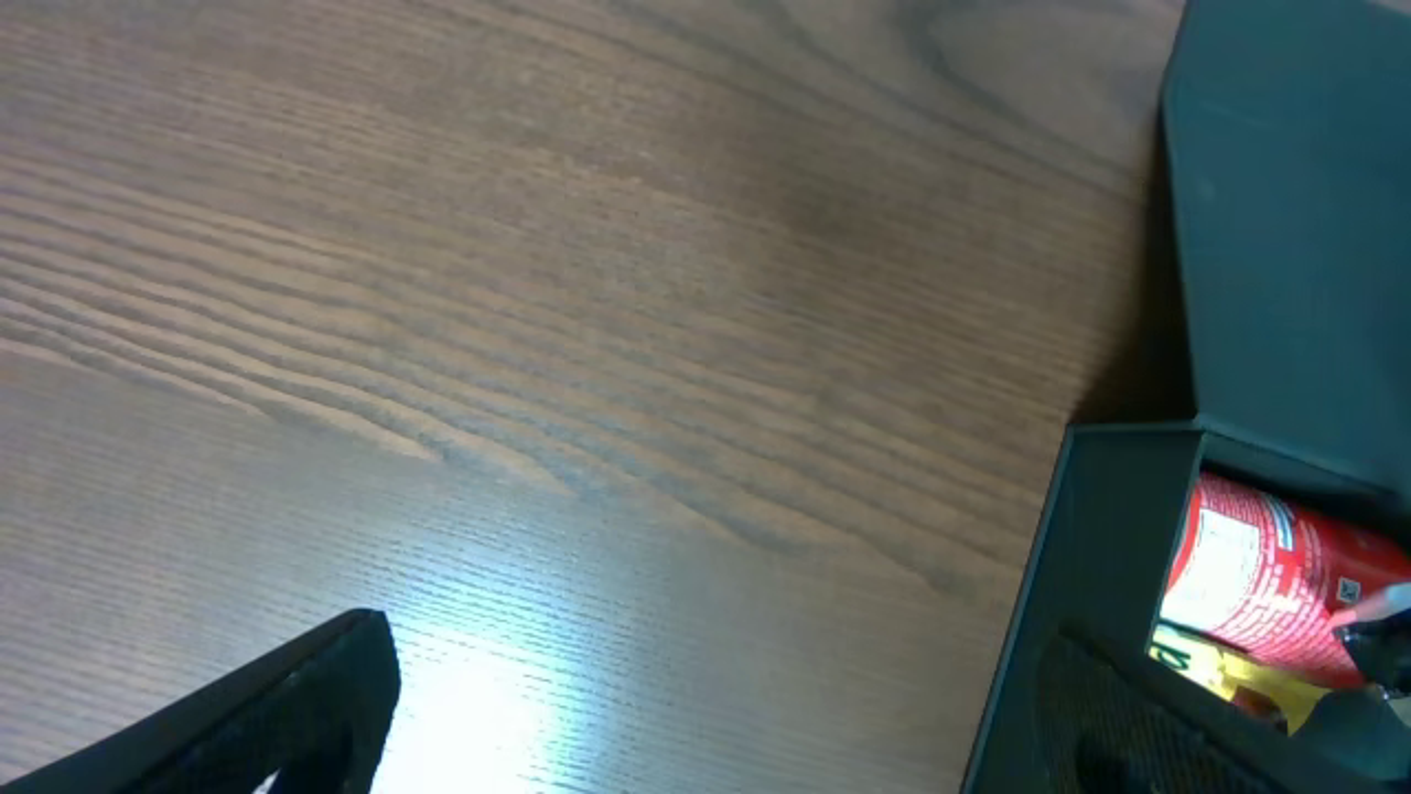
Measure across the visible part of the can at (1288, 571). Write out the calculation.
Physical size ≈ 6.1 cm
Edge pixels: (1256, 660), (1311, 511)
Size in the image = √((1311 - 1256)² + (660 - 511)²) = 159 px
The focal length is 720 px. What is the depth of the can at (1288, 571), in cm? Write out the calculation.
Depth = focal length × physical size / size in the image = 720 × 6.1 / 159 = 27.6 cm
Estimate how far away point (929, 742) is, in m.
0.316
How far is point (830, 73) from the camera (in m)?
0.327
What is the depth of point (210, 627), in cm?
30.1
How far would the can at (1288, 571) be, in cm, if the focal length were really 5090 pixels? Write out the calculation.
Depth = focal length × physical size / size in the image = 5090 × 6.1 / 159 = 195.3 cm
